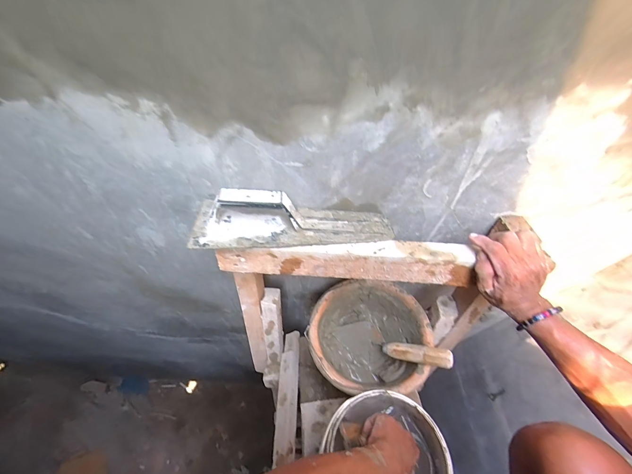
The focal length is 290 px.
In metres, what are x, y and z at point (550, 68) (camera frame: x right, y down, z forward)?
(0.225, -0.162, 0.278)

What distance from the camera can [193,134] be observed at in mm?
368

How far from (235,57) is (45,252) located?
70.2 centimetres

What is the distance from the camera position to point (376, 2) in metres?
0.24

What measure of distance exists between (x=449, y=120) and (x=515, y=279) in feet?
0.73

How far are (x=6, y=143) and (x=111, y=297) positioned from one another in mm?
663

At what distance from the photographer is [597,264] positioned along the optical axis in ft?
1.94

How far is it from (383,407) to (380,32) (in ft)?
1.88

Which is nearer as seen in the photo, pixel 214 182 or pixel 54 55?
pixel 54 55

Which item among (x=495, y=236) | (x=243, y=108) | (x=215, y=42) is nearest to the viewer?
(x=215, y=42)

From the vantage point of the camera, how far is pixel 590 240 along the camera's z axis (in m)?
0.56

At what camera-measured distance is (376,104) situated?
0.32 m

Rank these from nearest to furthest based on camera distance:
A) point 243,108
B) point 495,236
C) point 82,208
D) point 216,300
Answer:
point 243,108 → point 495,236 → point 82,208 → point 216,300

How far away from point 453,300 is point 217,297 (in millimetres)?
656

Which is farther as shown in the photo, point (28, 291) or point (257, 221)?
point (28, 291)

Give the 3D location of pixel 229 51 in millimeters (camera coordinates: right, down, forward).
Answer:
(-84, -180, 281)

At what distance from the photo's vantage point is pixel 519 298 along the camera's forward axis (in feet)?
1.29

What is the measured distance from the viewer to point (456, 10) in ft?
0.80

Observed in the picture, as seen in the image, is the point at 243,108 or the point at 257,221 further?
the point at 257,221

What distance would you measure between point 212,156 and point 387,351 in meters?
0.50

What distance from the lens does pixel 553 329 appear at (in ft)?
1.25

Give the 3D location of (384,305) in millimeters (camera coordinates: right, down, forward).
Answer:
(167, 166, 703)

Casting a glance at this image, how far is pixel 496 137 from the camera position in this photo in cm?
34.7
